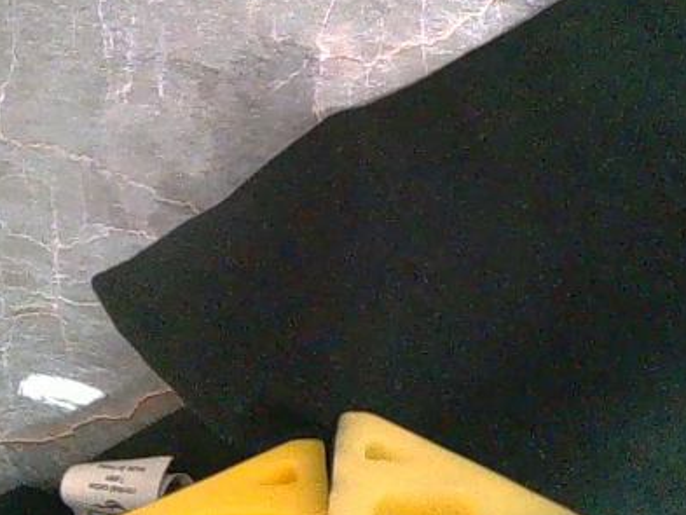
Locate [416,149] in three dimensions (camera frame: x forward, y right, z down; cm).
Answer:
(17.5, 1.9, -2.8)

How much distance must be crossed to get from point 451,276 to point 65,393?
0.10 meters

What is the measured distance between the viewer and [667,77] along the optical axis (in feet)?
0.58

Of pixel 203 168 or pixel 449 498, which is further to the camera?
pixel 203 168

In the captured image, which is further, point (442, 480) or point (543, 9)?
point (543, 9)

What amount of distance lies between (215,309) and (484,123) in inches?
3.30

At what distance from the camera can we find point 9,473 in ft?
0.60

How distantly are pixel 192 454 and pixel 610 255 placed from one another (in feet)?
0.40

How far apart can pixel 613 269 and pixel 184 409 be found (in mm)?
119

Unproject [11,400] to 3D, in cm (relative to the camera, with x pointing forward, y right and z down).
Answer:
(17.8, -8.6, 3.7)

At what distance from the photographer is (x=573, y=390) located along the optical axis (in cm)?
18.2

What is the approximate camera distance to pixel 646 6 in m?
0.17

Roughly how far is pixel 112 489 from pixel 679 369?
0.473 feet

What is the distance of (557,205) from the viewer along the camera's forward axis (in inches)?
7.16

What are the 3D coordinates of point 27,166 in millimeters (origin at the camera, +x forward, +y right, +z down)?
(165, -78, -22)

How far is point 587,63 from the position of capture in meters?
0.17

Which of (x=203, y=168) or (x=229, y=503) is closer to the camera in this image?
(x=229, y=503)

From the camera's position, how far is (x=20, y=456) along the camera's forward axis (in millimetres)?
182

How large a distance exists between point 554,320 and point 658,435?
0.04 meters

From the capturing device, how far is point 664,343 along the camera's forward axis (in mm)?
183

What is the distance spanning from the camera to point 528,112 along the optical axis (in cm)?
17.6
